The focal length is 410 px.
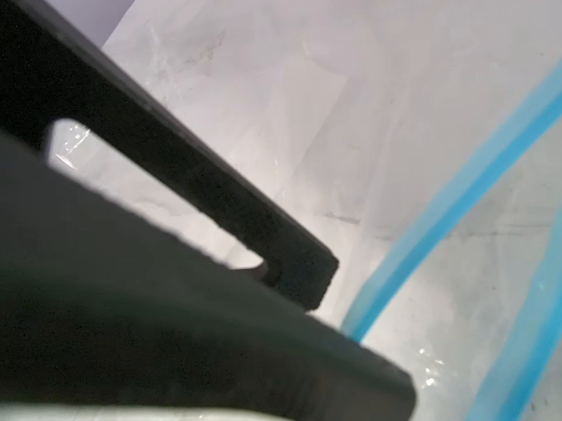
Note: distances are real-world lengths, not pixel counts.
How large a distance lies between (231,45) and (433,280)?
0.709 feet

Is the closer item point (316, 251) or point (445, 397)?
point (316, 251)

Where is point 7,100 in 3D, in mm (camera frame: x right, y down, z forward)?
(-43, -16, 68)

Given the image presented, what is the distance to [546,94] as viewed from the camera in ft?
0.504

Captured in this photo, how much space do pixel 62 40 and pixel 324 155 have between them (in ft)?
0.494

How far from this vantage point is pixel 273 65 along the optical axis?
0.852ft

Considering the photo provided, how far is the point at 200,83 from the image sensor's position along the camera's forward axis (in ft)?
0.983

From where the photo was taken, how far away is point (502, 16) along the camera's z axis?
17.9 cm

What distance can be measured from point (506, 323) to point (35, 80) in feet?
0.463

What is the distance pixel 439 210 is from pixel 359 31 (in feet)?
0.376

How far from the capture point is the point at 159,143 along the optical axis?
0.246ft

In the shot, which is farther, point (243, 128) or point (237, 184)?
point (243, 128)

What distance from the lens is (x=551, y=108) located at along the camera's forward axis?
0.150 meters

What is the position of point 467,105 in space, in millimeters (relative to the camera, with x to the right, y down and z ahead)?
(79, -41, 171)

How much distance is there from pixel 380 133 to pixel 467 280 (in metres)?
0.077

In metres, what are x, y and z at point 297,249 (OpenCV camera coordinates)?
(0.004, 0.008, 0.090)

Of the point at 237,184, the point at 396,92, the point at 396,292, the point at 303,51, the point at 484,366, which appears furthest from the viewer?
the point at 303,51

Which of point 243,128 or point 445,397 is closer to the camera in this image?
point 445,397

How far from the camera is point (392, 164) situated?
18.2cm

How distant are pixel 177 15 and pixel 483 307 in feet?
1.094

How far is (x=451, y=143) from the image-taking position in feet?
0.556

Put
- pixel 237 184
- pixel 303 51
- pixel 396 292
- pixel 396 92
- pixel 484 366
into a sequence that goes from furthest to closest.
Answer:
pixel 303 51 > pixel 396 92 > pixel 396 292 > pixel 484 366 > pixel 237 184

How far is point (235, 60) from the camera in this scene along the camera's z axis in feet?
0.938
